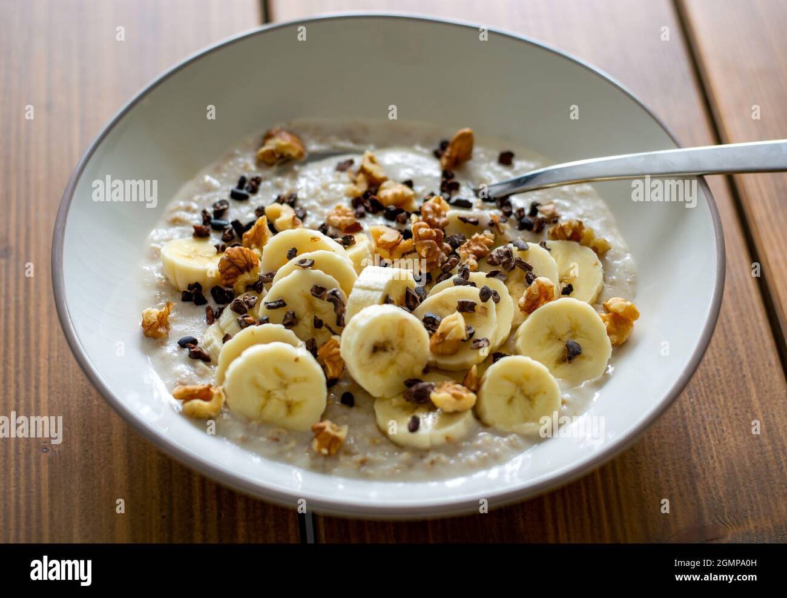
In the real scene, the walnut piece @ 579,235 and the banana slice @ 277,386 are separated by 11.7 centimeters, point to point.
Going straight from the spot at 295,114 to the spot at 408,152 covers 4.6 centimeters.
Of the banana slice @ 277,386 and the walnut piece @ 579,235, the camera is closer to the banana slice.
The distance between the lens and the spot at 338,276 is 35.7 centimeters.
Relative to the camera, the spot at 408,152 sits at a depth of 42.1 centimeters.
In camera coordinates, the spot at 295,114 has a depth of 43.1 centimeters.
